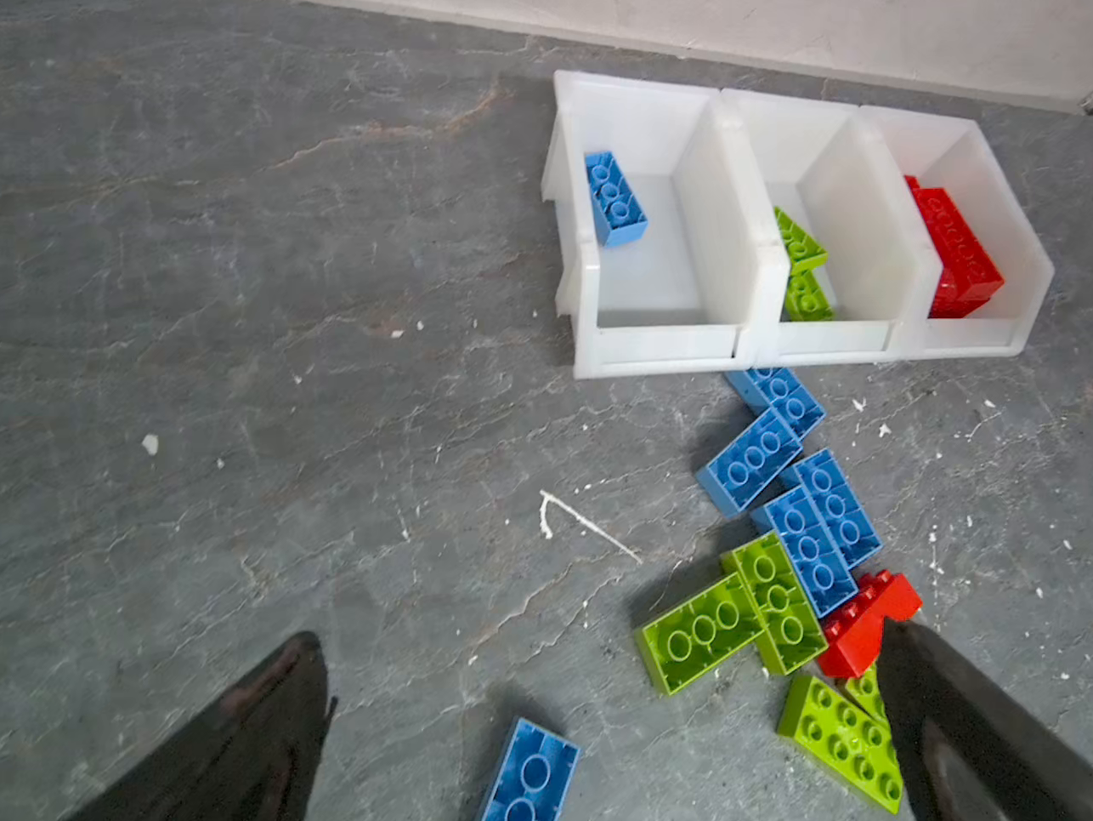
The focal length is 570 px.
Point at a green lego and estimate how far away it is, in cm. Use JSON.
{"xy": [843, 738], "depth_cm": 30.2}
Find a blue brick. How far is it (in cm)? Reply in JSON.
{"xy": [786, 515], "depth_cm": 34.4}
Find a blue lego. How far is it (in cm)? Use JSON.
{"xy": [520, 812], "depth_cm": 25.4}
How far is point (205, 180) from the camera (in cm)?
35.8
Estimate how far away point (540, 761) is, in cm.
26.2
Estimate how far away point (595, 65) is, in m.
0.496
